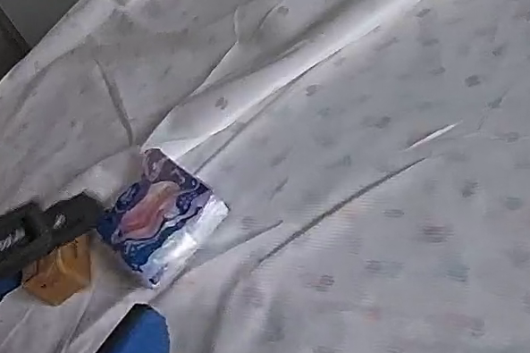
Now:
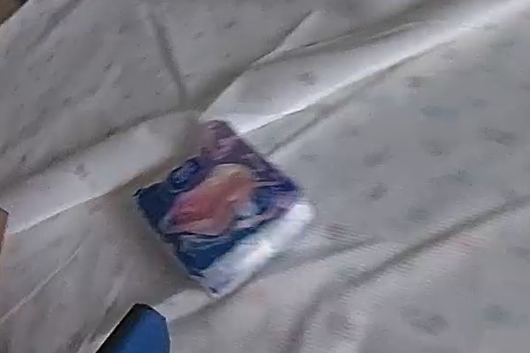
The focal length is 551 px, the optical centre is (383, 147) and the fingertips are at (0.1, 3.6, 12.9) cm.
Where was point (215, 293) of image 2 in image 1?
[154, 284]
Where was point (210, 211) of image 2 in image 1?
[146, 220]
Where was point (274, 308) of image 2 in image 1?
[202, 290]
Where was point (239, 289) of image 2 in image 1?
[176, 280]
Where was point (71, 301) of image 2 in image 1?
[54, 318]
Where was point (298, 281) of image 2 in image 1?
[220, 266]
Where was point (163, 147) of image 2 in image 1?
[114, 180]
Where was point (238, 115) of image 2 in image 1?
[170, 143]
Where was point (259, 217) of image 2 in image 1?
[181, 217]
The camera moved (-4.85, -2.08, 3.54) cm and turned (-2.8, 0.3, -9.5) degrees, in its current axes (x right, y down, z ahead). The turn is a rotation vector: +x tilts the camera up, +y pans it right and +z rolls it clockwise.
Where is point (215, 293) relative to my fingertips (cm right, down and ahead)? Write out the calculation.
Match in image 1: (154, 284)
Lens distortion: too large to triangulate
Estimated depth ≈ 18.9 cm
Right of the camera ≈ -6.1 cm
Down from the camera ≈ 5.3 cm
From the fingertips = (right, down, depth) - fingertips = (-6.1, 5.3, 18.9) - (0.1, 3.6, 12.9) = (-6.2, 1.7, 6.0) cm
Between the fingers? no
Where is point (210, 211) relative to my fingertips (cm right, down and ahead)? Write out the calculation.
Match in image 1: (146, 220)
Lens distortion: too large to triangulate
Estimated depth ≈ 20.5 cm
Right of the camera ≈ -6.7 cm
Down from the camera ≈ 2.5 cm
From the fingertips = (right, down, depth) - fingertips = (-6.7, 2.5, 20.5) - (0.1, 3.6, 12.9) = (-6.8, -1.1, 7.6) cm
Between the fingers? no
